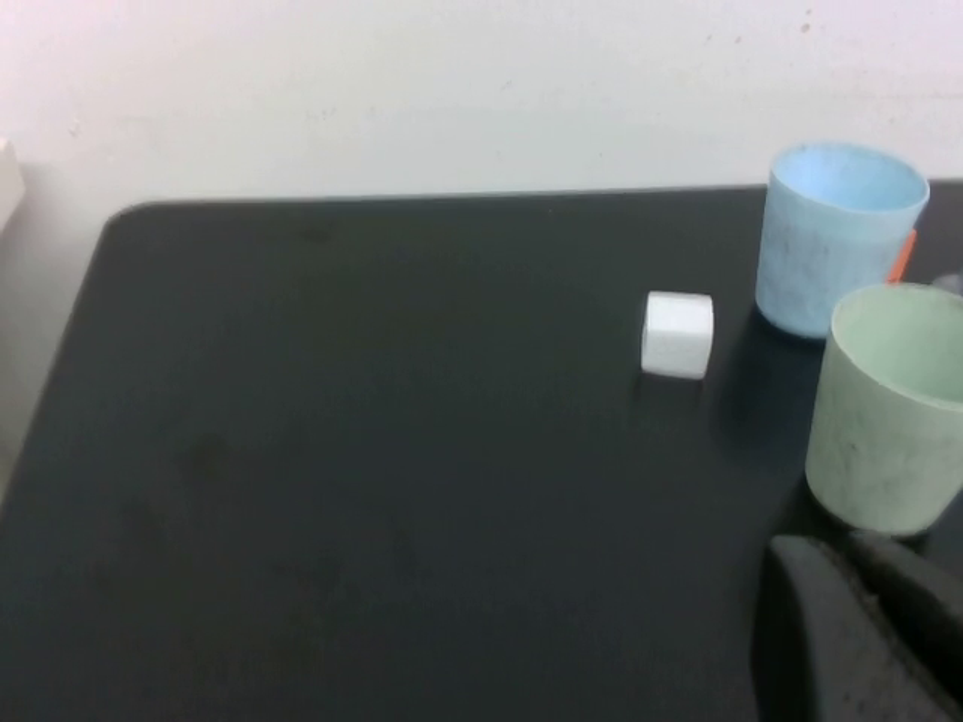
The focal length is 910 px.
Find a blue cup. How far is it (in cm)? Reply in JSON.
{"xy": [838, 232], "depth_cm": 46.2}
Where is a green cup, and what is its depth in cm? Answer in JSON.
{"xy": [891, 408], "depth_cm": 36.6}
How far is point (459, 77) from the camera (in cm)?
58.9
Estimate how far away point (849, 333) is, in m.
0.409
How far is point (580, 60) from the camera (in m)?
0.593
